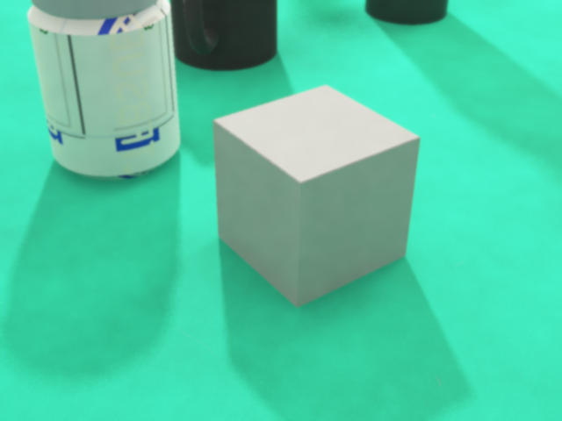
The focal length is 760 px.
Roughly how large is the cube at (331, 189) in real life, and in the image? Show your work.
Real size ≈ 8.6 cm
Edges: (218, 225), (417, 163)
Size in the image = √((417 − 218)² + (225 − 163)²) = 208 px
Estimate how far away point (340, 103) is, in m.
0.31
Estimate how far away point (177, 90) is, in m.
0.45
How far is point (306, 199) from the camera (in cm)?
26.3
